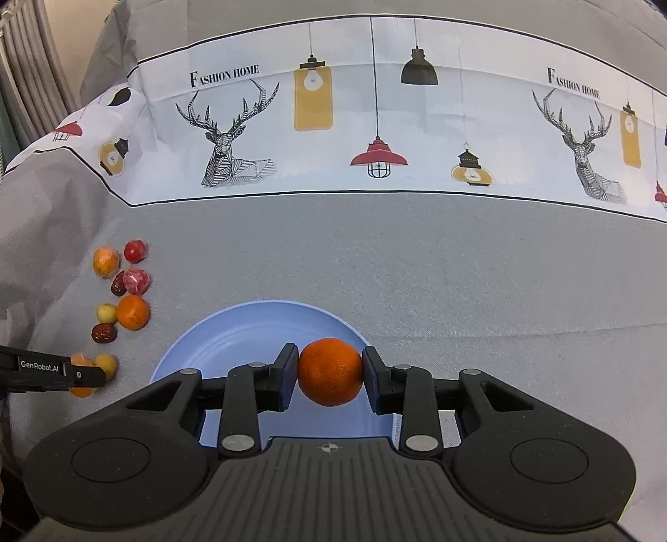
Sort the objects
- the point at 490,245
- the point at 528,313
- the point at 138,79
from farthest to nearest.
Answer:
1. the point at 138,79
2. the point at 490,245
3. the point at 528,313

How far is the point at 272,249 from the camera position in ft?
1.127

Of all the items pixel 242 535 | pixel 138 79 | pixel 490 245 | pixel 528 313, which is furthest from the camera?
pixel 138 79

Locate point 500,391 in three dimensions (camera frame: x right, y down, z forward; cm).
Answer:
(4.9, 3.3, 7.7)

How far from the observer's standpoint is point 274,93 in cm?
43.4

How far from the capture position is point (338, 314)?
0.281 m

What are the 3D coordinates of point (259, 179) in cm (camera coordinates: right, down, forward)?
(-10.5, -14.6, 43.3)

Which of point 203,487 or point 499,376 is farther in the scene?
point 499,376

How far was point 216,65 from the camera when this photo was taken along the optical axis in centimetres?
41.4

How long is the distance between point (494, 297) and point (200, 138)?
0.512 m

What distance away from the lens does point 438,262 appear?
0.308 metres

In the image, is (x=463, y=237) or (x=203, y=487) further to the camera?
(x=463, y=237)

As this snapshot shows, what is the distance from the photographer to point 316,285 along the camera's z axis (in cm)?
30.5

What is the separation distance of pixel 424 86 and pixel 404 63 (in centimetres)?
4.7

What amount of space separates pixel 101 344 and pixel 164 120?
1.369ft

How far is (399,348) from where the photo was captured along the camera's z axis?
25.3 centimetres

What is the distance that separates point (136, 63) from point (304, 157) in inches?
16.05

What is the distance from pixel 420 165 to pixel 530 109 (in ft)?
0.759

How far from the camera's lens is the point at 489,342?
0.805ft

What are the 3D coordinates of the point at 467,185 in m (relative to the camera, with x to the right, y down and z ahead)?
(0.186, -0.128, 0.384)

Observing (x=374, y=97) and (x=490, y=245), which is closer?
(x=490, y=245)

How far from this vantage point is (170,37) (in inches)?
14.73

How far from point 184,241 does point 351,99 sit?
1.049 ft
